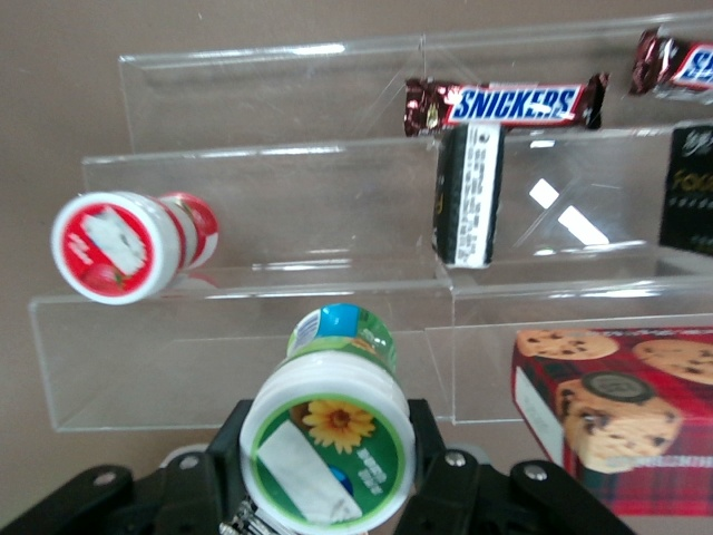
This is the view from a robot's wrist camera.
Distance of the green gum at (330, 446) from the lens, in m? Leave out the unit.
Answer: 0.13
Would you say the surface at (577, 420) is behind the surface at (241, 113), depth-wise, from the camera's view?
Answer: no
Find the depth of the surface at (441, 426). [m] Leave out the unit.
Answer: 0.40
